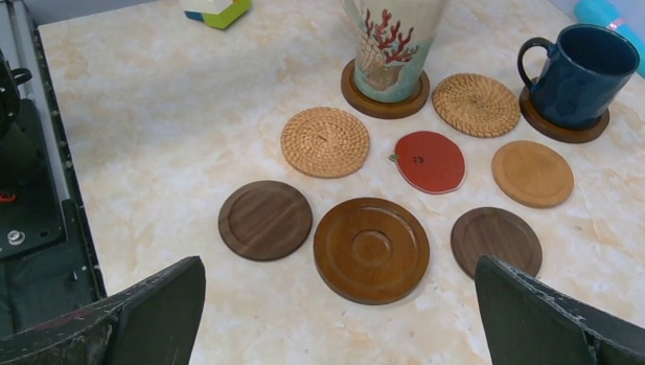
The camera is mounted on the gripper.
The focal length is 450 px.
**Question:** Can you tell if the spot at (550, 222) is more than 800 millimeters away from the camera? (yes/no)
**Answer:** No

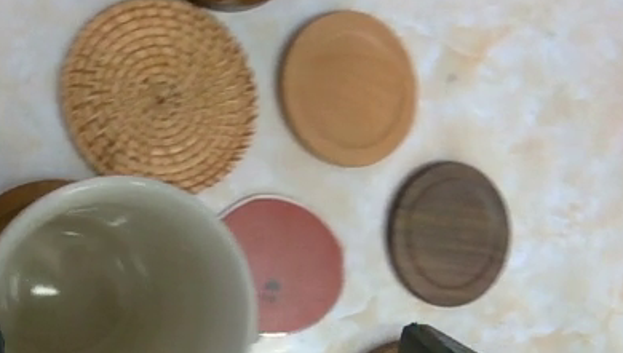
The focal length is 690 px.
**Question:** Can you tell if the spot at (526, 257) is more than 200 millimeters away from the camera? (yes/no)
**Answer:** Yes

